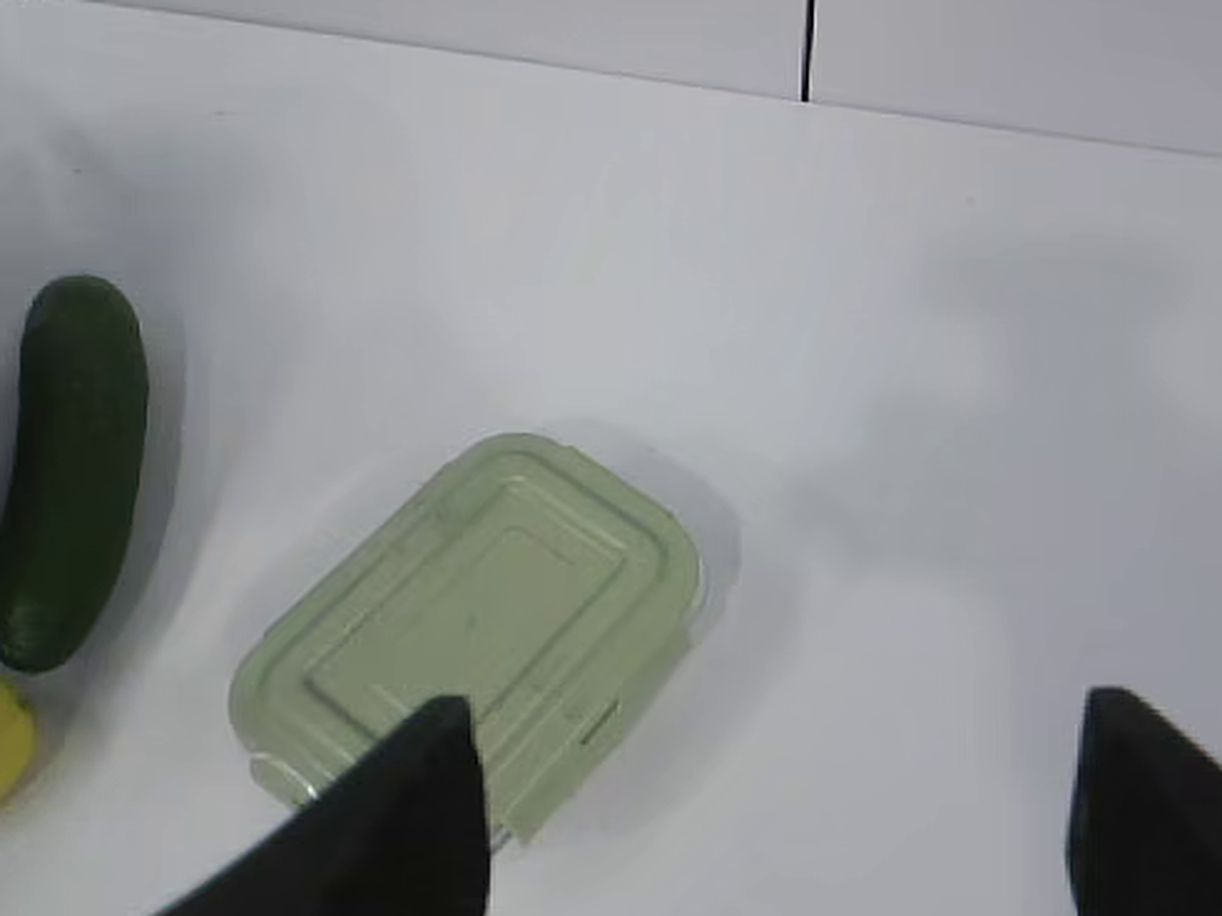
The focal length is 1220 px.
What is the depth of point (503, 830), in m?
0.36
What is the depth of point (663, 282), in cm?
53.4
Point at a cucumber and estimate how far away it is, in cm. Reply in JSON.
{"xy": [63, 466], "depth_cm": 43.6}
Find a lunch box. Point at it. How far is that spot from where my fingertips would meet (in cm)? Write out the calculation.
Where the fingertips would meet: pixel (775, 776), depth ≈ 12.1 cm
Lunch box: pixel (474, 626), depth ≈ 38.3 cm
Forward = object depth - fingertip depth = 38.3 - 12.1 = 26.2 cm
Right of the fingertips ≈ -9.7 cm
Down from the fingertips ≈ 0.8 cm
Distance = √(forward² + right² + down²) = √(26.2² + (-9.7)² + 0.8²) = 27.9 cm
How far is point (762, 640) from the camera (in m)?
0.45
